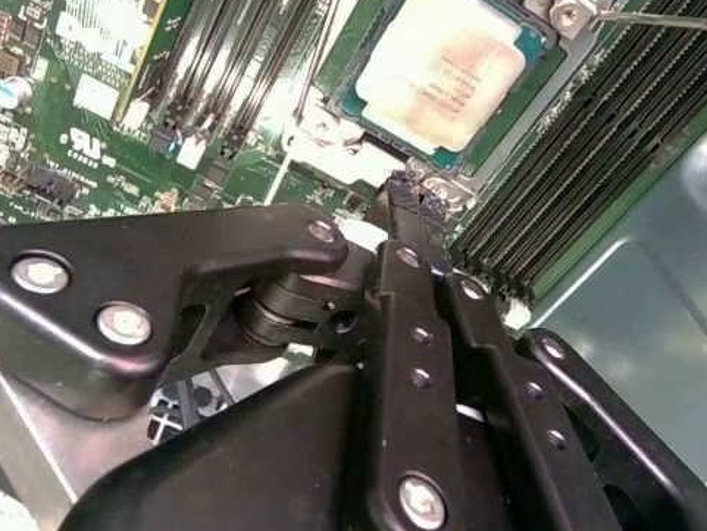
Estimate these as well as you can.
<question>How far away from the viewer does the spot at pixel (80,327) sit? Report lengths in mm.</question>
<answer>About 66 mm from the camera.</answer>
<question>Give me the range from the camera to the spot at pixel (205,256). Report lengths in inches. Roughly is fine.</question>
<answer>It's about 4 in away.</answer>
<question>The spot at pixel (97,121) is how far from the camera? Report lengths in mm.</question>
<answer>I'd estimate 205 mm.</answer>
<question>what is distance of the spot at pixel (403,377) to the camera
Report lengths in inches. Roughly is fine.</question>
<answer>Approximately 3 in.</answer>
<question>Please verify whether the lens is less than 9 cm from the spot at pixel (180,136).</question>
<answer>nope</answer>
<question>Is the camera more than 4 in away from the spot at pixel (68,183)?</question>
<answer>yep</answer>
